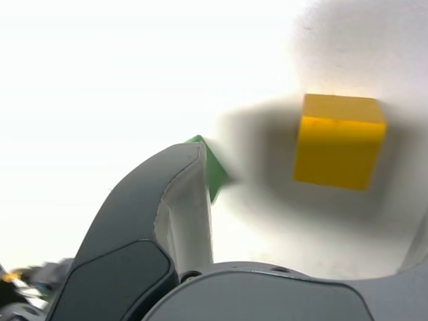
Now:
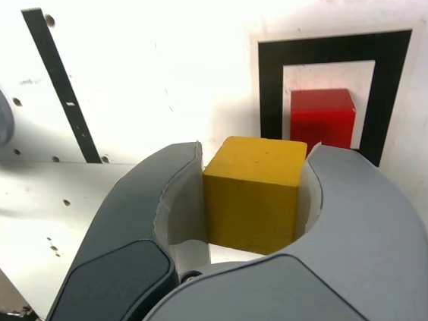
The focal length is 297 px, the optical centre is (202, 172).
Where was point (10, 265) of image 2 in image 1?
out of view
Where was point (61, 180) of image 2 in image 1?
out of view
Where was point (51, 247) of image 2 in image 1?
out of view
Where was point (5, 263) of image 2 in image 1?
out of view
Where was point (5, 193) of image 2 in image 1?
out of view
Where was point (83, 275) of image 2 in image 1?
on the gripper
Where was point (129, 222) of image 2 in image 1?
on the gripper
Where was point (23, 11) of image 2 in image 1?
hidden
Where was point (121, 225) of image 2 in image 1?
on the gripper
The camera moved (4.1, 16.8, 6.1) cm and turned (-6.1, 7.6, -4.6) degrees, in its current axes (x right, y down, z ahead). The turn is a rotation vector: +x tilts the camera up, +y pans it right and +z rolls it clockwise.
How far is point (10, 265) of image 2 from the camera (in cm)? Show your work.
Match in image 1: out of view, so can't triangulate
Depth by eye ~ 51.4 cm
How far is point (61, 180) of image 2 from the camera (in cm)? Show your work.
Match in image 1: out of view, so can't triangulate
Depth by eye ~ 35.2 cm
